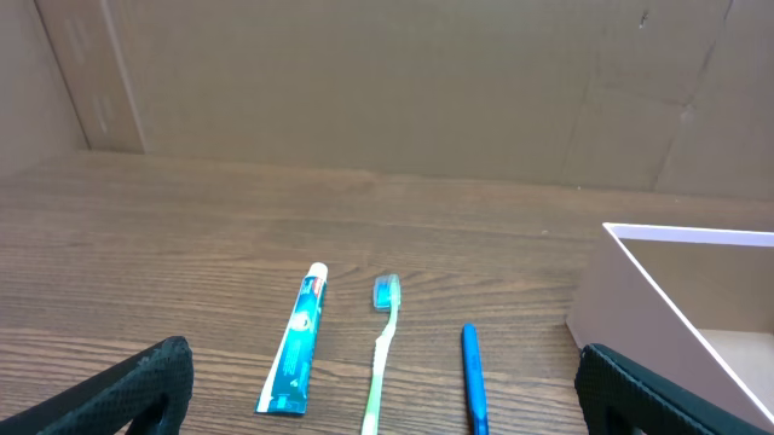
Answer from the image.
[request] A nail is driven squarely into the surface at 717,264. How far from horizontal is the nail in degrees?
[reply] around 1°
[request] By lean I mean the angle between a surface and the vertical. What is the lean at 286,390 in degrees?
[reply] around 76°
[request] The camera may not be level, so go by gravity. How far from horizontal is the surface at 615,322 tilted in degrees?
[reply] around 89°
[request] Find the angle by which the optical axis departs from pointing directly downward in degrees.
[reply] around 60°
